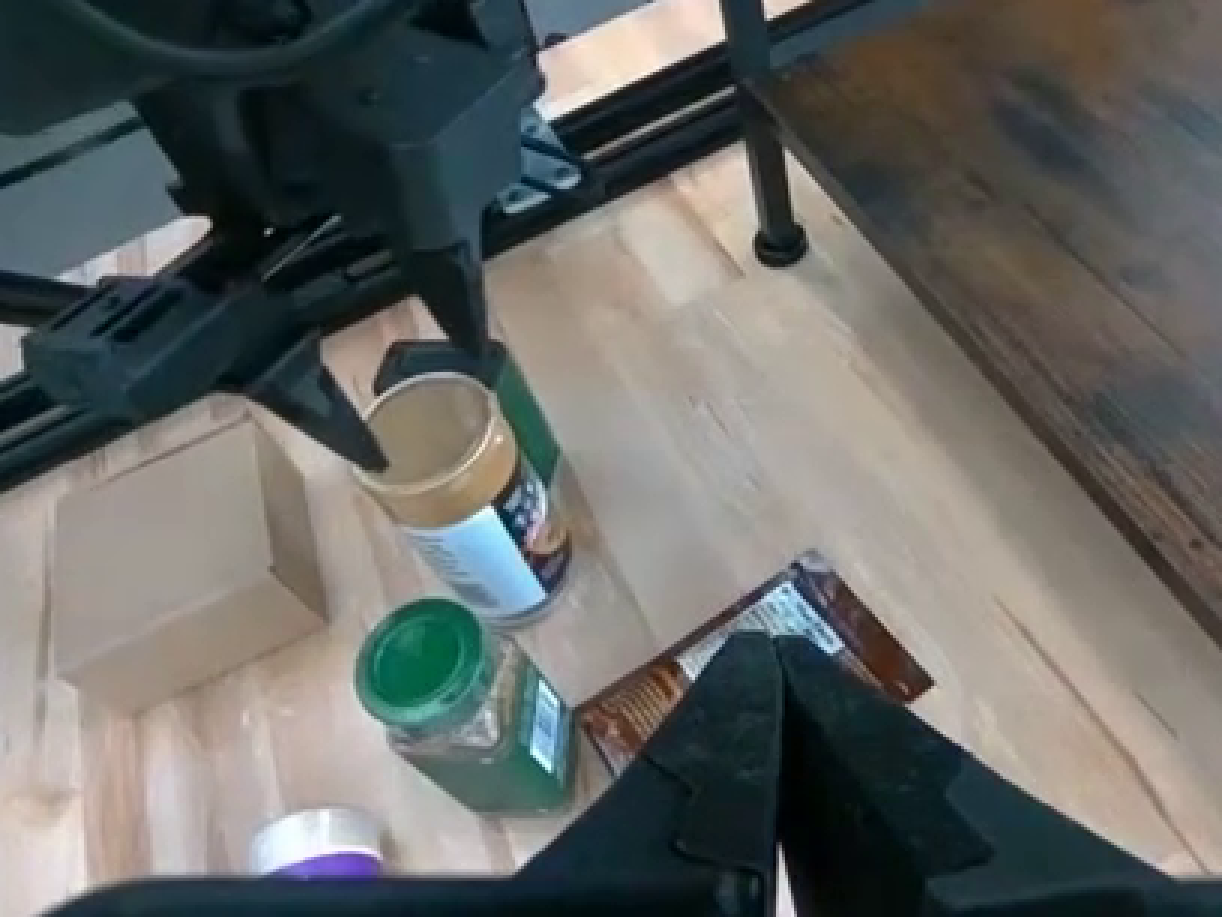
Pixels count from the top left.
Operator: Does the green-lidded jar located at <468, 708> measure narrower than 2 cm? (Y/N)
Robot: N.
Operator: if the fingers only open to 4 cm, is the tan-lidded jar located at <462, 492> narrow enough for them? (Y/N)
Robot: N.
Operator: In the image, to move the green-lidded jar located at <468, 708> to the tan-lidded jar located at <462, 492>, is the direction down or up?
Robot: Up.
